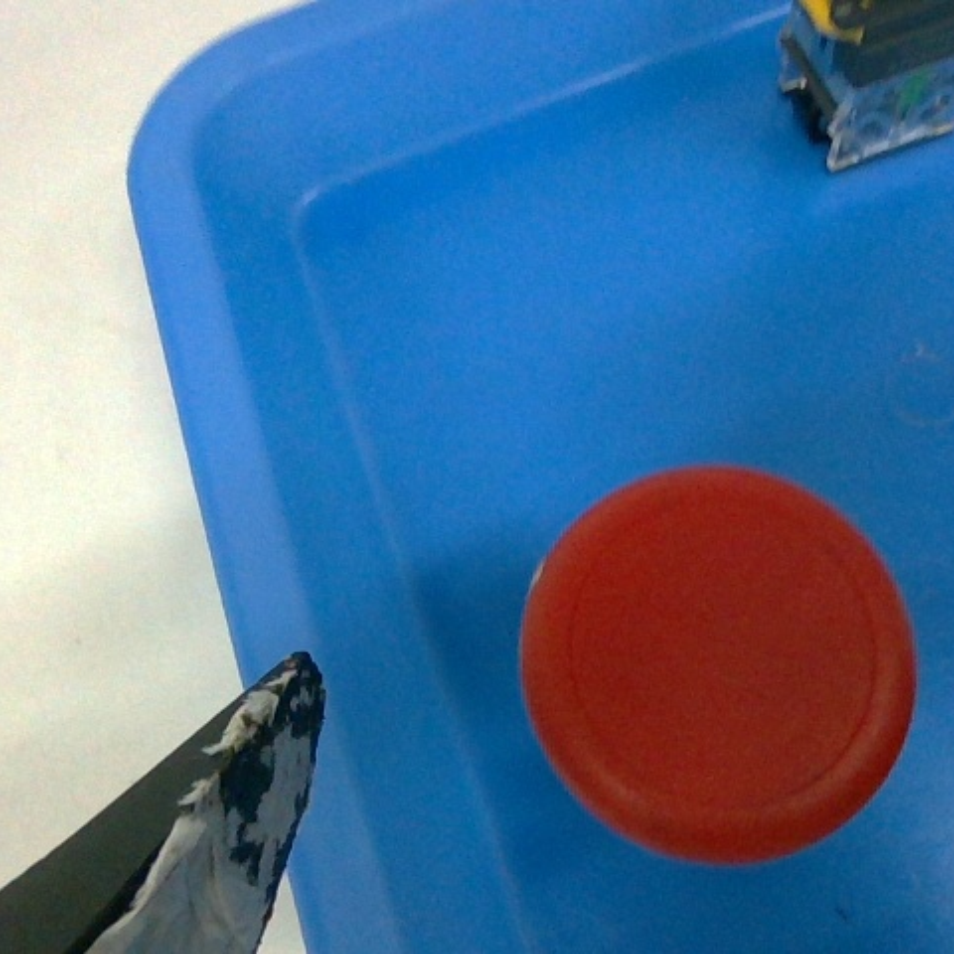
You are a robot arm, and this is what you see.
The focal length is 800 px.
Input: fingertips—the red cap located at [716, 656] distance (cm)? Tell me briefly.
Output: The distance separating the red cap located at [716, 656] from the fingertips is 2.3 cm.
